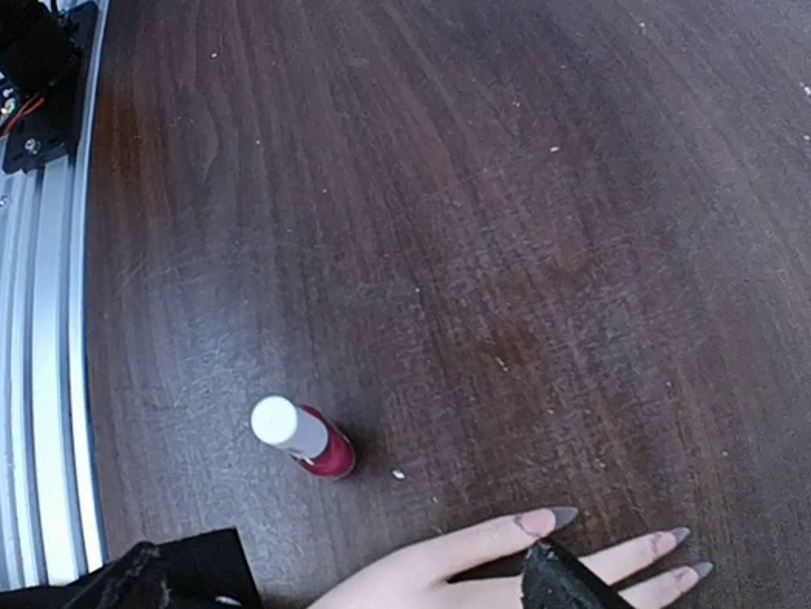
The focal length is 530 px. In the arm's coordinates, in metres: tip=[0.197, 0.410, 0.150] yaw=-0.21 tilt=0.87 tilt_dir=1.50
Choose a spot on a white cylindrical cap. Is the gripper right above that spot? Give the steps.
White cylindrical cap: pixel (283, 425)
Going straight down, the gripper lands at: (391, 550)
Gap right in the picture ≈ -0.025 m
Gap up in the picture ≈ 0.041 m
Picture right, in the arm's axes = (cos(yaw), sin(yaw)) = (cos(-0.21), sin(-0.21)) = (0.978, -0.208)
Picture up, in the arm's axes = (-sin(yaw), cos(yaw)) = (0.208, 0.978)
Move = gap right × picture right + gap up × picture up = -0.025 × (0.978, -0.208) + 0.041 × (0.208, 0.978) = (-0.016, 0.045) m
Goal = tip + move = (0.197, 0.410) + (-0.016, 0.045) = (0.181, 0.455) m
Distance to move = √((-0.016)² + 0.045²) = 0.048 m
Lined up (within 0.02 m)? 0.048 ≥ 0.02, so no
